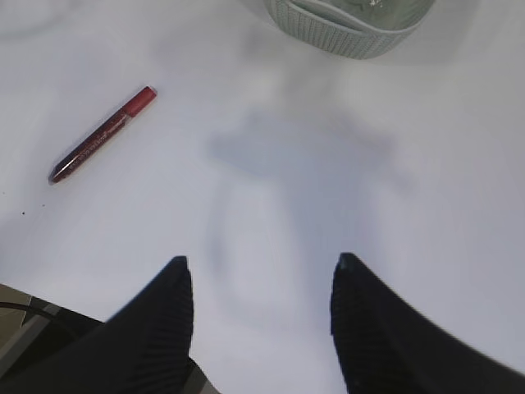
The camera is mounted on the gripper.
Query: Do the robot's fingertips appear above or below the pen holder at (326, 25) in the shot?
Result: below
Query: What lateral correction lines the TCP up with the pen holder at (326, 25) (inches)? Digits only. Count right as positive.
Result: 2.4
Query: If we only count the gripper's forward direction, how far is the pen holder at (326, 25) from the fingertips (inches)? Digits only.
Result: 10.0
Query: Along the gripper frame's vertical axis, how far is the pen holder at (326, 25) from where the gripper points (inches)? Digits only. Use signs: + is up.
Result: 2.1
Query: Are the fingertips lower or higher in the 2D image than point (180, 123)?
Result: lower
